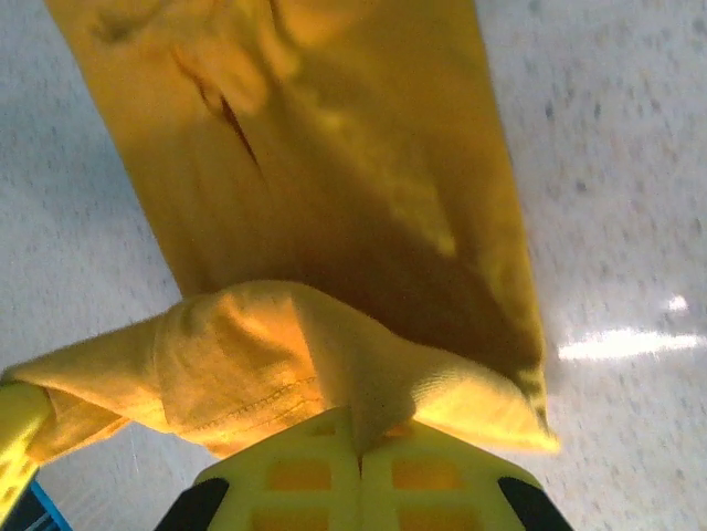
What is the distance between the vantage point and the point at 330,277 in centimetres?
22.8

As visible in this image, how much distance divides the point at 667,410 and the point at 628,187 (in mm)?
103

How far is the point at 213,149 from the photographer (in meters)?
0.226

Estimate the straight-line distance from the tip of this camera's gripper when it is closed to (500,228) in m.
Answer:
0.119

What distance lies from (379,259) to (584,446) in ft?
0.449

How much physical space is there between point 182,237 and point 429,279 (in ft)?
0.504

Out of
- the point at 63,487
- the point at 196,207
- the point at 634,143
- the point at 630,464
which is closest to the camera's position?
the point at 634,143

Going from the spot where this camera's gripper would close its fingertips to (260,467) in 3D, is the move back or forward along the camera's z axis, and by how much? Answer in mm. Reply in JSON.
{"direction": "back", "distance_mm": 26}

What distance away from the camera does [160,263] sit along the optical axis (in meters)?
0.288

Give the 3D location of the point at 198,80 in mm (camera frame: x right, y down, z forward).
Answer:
(-77, -93, 211)

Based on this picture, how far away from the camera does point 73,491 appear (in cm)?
53.4

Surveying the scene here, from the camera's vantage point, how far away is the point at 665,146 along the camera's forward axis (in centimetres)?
15.1

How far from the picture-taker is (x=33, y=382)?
0.551 ft

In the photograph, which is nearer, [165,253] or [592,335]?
[592,335]

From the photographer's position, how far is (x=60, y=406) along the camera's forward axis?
172mm

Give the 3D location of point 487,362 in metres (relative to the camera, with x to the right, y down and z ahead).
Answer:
(0.063, 0.044, 0.205)

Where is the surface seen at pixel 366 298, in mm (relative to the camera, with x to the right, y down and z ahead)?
(6, 14, 223)

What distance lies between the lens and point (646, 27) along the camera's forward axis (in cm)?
14.0

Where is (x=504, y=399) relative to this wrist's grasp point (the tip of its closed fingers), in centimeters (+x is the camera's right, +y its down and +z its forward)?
(5.4, 1.3, 6.6)

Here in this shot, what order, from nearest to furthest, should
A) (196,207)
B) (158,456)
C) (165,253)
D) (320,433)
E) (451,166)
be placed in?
(320,433)
(451,166)
(196,207)
(165,253)
(158,456)

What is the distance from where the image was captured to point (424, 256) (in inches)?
7.91

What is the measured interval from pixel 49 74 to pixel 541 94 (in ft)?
0.921

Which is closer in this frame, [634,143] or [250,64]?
[634,143]

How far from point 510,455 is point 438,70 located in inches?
7.69

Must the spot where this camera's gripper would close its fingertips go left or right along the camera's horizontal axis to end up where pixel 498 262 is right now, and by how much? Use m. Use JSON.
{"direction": "right", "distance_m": 0.061}

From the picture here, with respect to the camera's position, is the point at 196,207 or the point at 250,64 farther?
the point at 196,207
